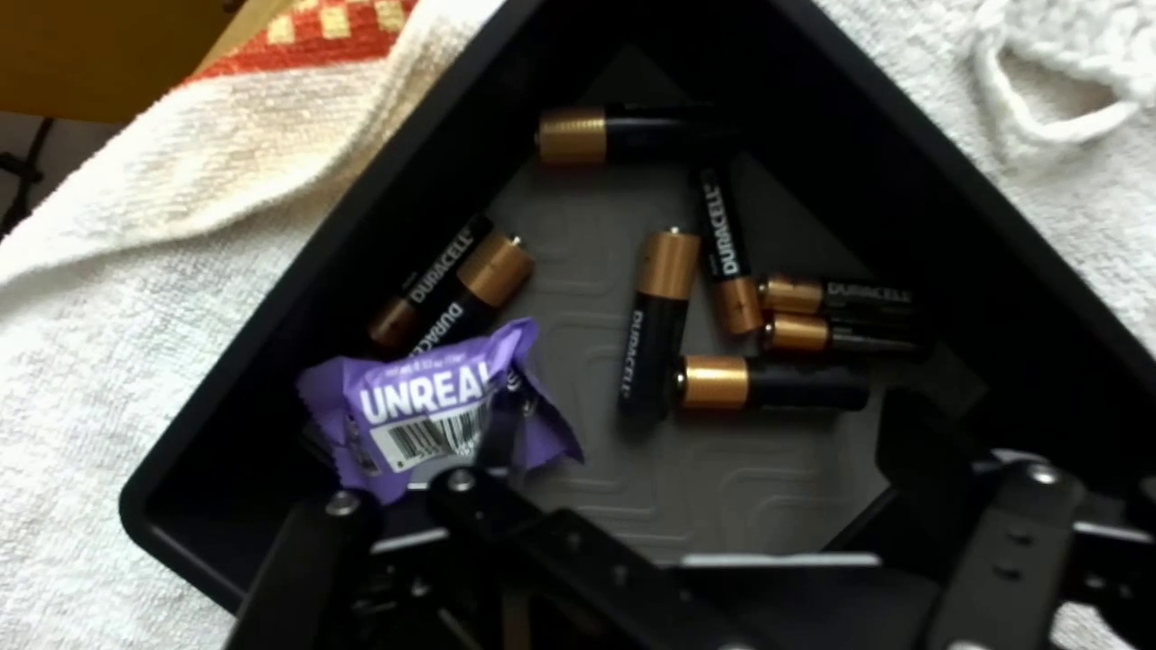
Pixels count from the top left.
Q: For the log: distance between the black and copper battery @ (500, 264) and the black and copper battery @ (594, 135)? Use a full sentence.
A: The segment joining the black and copper battery @ (500, 264) and the black and copper battery @ (594, 135) has a length of 3.8 cm.
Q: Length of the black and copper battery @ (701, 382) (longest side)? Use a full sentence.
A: Taking its longest dimension, the black and copper battery @ (701, 382) measures about 5.0 cm.
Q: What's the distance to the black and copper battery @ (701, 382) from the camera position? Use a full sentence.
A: The camera is separated from the black and copper battery @ (701, 382) by 16.7 cm.
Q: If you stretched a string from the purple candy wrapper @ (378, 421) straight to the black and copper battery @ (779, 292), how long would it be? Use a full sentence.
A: Measured point to point, the purple candy wrapper @ (378, 421) and the black and copper battery @ (779, 292) are 10.2 cm apart.
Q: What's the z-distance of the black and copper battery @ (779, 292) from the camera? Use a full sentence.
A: The camera's distance to the black and copper battery @ (779, 292) comes out to 16.8 cm.
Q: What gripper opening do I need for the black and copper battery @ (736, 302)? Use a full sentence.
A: Side to side, the width of the black and copper battery @ (736, 302) is about 1.1 cm.
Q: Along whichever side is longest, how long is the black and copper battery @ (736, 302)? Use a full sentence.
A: Lengthwise, the black and copper battery @ (736, 302) comes in at around 4.3 cm.
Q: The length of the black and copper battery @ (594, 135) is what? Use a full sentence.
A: Judging from the image, the black and copper battery @ (594, 135) is about 4.8 cm long.
